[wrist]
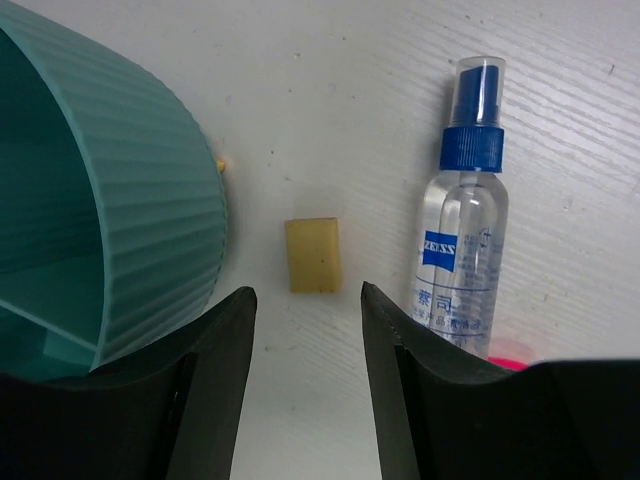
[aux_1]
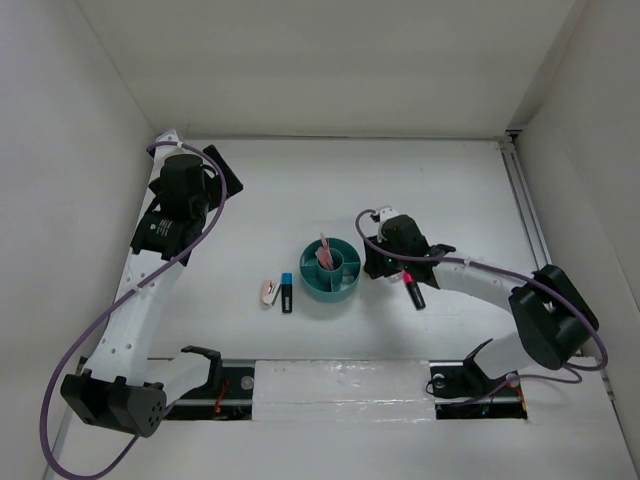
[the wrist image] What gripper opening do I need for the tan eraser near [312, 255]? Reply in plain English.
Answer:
2 cm
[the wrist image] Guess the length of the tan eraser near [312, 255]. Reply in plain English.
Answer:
Looks like 3 cm.
